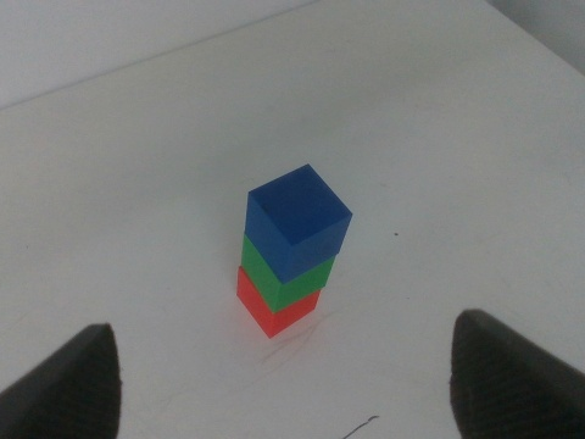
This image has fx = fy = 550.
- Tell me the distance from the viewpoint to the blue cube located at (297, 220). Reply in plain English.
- The blue cube located at (297, 220) is at a depth of 35.1 cm.
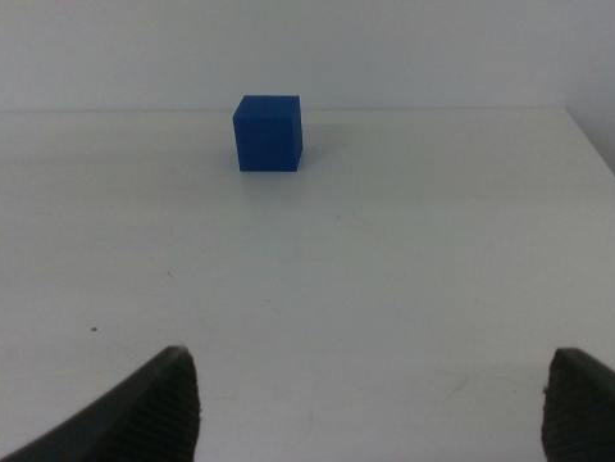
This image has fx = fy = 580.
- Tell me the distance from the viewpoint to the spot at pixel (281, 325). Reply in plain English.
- The spot at pixel (281, 325) is at a depth of 35.5 cm.
